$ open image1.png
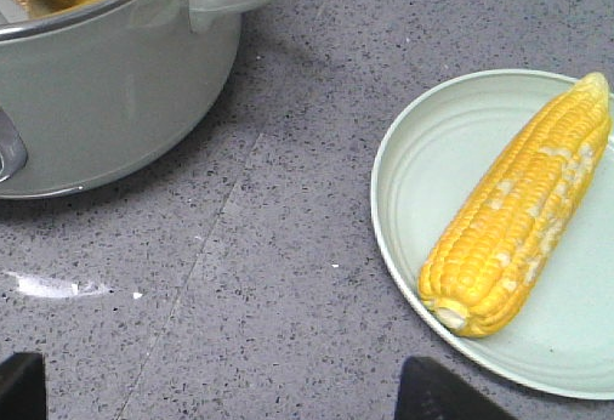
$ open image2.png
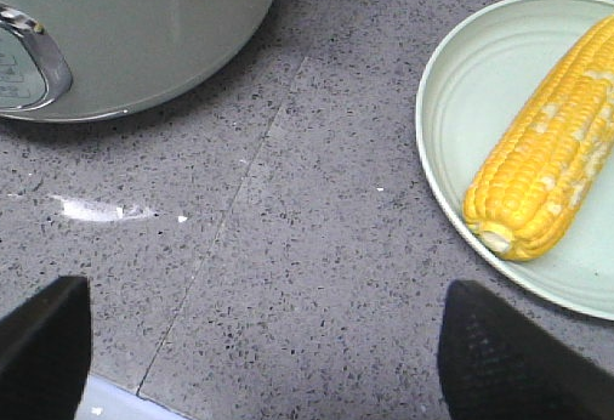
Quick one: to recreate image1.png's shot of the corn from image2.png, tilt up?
yes
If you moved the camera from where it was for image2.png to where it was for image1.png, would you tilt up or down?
up
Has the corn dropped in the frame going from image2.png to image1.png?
yes
